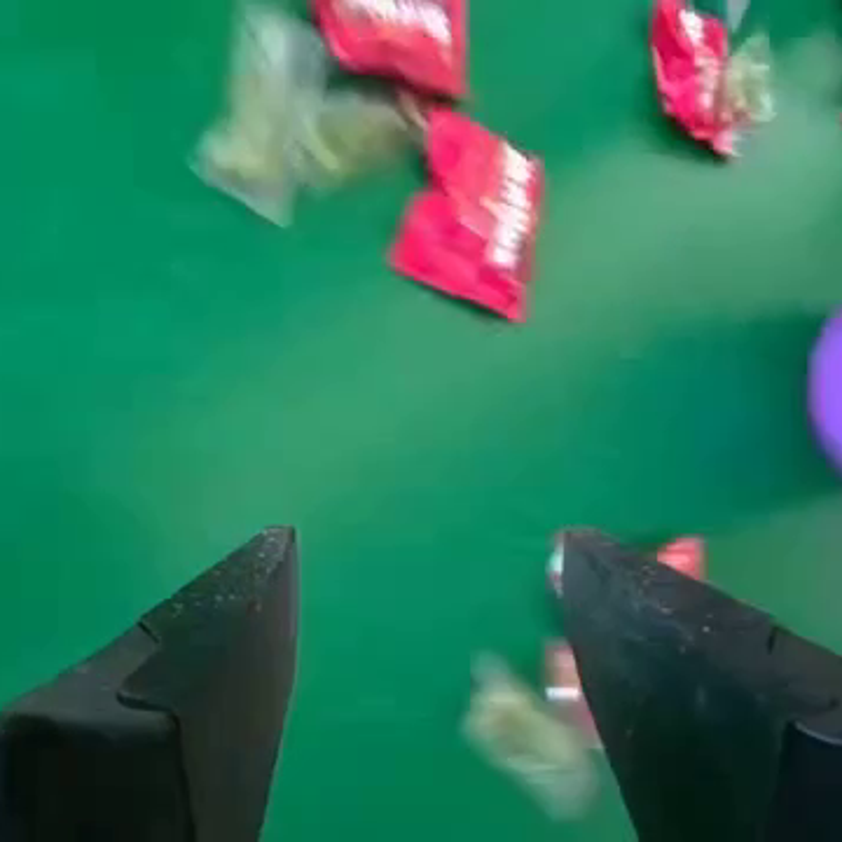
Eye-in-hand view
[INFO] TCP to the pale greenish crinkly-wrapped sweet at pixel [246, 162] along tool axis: 8.4 in
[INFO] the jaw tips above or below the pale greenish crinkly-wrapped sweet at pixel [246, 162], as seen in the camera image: Below
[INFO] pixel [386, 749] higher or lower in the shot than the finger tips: Lower
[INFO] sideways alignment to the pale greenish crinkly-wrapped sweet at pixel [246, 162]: 2.2 in to the left
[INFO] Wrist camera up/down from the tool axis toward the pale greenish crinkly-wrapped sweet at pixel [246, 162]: Up
